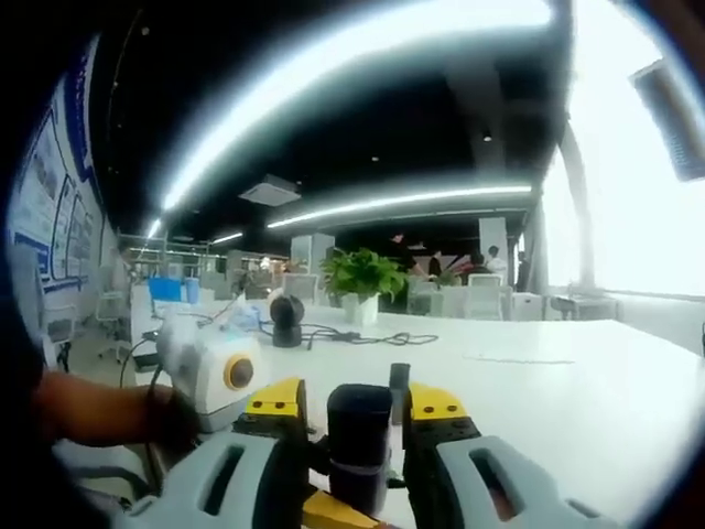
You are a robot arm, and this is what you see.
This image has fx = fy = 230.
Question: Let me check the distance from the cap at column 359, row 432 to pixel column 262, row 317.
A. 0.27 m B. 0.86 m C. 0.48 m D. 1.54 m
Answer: B. 0.86 m

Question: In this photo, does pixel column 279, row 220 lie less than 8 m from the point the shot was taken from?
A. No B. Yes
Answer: B. Yes

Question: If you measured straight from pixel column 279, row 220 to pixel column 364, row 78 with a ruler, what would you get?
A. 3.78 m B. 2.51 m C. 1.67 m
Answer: A. 3.78 m

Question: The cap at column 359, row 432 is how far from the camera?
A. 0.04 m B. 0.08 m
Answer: B. 0.08 m

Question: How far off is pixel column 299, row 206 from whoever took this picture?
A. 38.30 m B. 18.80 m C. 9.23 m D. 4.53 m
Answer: D. 4.53 m

